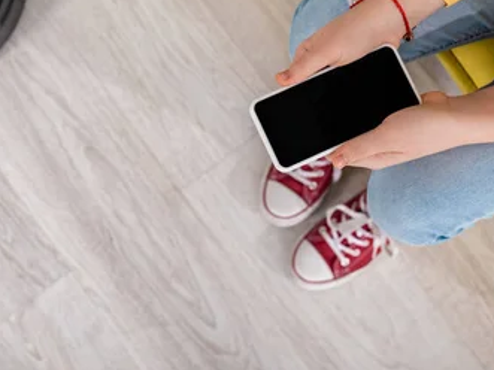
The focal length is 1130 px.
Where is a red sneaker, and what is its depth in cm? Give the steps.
Pixel: (339, 246)
Edge pixels: (297, 279), (373, 223)
Size in the image = sqrt((373 - 297)^2 + (279 - 223)^2) = 94 px
Real size: about 12.8 cm
Distance from the camera = focal length * real size / size in the image = 1130 * 12.8 / 94 = 153.9 cm
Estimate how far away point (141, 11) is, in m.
1.598
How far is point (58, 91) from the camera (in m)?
1.583
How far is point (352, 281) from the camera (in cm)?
154.0
